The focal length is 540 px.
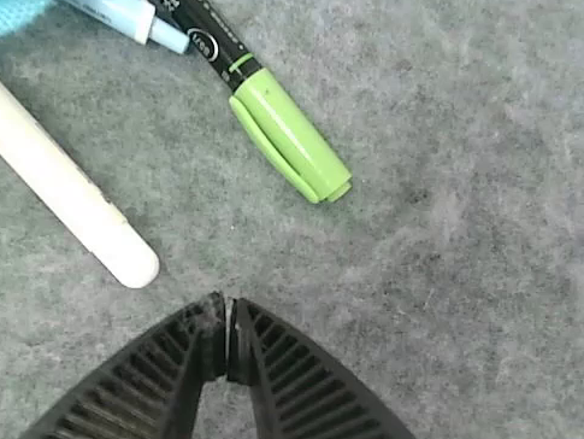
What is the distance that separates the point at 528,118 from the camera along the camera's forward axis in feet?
0.584

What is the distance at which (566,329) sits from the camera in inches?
6.55

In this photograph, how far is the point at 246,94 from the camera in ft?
0.479

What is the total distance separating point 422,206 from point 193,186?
6.8cm

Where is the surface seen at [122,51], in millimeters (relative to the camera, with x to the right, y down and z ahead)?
(-48, -48, 153)

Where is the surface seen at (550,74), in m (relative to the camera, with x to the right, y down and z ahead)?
(0.085, -0.047, 0.183)

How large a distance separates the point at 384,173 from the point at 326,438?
0.092 meters

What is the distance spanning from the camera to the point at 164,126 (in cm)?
15.2

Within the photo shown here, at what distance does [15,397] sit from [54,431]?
56 mm

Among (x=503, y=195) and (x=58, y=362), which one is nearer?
(x=58, y=362)

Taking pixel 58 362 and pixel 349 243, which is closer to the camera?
pixel 58 362

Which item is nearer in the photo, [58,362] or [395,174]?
[58,362]

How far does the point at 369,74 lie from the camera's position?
16.9 cm

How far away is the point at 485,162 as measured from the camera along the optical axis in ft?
0.563

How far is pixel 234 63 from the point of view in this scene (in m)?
0.147

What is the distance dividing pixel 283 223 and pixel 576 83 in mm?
110

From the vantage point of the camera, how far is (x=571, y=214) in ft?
0.573

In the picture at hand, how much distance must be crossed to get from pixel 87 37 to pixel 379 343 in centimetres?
11.9

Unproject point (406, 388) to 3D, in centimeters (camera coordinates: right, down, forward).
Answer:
(3.2, 4.7, 15.2)

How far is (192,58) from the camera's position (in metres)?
0.157

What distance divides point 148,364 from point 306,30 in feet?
0.364
